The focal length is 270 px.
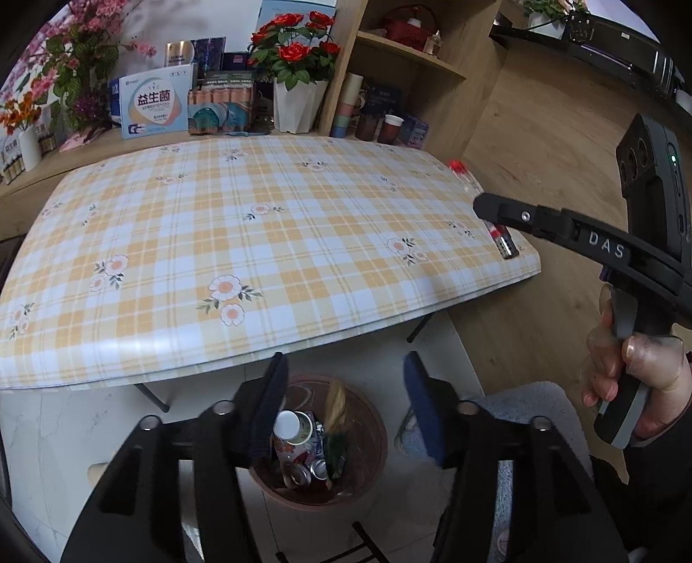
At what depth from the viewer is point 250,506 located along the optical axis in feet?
1.52

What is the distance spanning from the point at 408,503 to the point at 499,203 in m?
0.78

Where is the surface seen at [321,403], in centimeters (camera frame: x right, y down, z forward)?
(-5.3, 26.7, 57.5)

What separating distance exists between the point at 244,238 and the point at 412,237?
0.909 feet

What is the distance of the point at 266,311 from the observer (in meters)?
0.28

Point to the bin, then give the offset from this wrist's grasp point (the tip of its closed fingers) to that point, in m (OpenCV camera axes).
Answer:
(371, 450), offset (0.054, 0.284, 0.321)

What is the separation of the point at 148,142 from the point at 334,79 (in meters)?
0.60

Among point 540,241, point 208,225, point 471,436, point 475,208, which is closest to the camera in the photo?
point 471,436

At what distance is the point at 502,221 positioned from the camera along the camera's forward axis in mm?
144

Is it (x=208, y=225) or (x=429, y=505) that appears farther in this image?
(x=429, y=505)

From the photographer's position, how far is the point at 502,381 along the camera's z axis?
769 mm

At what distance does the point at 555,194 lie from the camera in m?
0.55

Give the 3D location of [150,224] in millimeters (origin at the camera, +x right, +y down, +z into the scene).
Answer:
(-297, -97, 320)

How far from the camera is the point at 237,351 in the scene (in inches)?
10.23

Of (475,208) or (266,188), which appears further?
(266,188)

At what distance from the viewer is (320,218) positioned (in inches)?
16.44

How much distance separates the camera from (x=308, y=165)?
53.5cm

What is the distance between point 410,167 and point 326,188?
13.35 inches
